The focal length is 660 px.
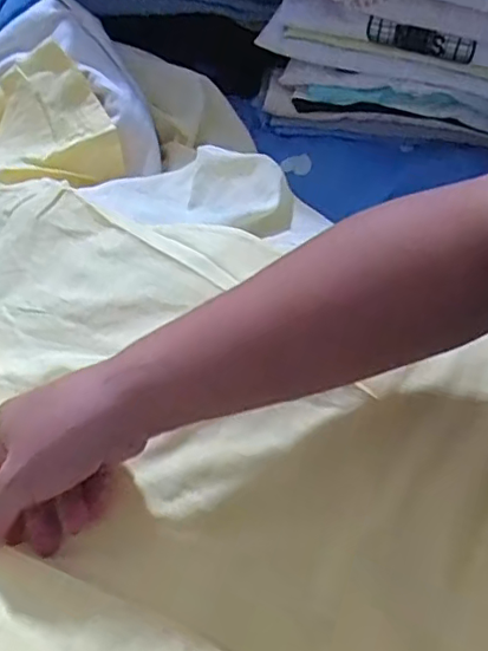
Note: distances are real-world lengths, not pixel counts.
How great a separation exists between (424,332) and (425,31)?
32.4 centimetres

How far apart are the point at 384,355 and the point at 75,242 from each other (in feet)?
0.82

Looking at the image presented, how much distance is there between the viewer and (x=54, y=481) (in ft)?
1.12

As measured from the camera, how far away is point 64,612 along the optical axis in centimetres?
35.2

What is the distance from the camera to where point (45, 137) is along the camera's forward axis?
0.56 metres

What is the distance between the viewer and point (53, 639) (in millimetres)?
344

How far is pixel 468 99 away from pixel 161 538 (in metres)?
0.45

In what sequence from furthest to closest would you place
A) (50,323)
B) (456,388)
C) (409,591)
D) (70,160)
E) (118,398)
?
(70,160) → (50,323) → (456,388) → (409,591) → (118,398)

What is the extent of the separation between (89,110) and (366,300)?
364mm

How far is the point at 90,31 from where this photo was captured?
0.61 metres

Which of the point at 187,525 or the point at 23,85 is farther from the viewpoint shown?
the point at 23,85

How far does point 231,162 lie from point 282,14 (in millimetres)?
151

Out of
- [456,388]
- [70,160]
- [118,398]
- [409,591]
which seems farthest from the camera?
[70,160]

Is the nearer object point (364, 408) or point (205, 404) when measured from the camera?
point (205, 404)

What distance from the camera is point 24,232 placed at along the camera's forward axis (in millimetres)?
494

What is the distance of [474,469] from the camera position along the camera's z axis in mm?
374

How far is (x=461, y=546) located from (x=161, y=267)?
0.774ft

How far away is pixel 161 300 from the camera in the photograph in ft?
1.40

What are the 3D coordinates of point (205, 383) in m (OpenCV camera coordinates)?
(-0.020, 0.028, 0.343)

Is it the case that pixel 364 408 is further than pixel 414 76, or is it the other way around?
pixel 414 76

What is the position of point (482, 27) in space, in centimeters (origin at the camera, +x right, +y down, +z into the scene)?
(19.2, -24.0, 51.6)

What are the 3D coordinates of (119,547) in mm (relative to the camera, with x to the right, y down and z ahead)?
(-70, 122, 391)

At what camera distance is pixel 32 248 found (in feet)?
1.60
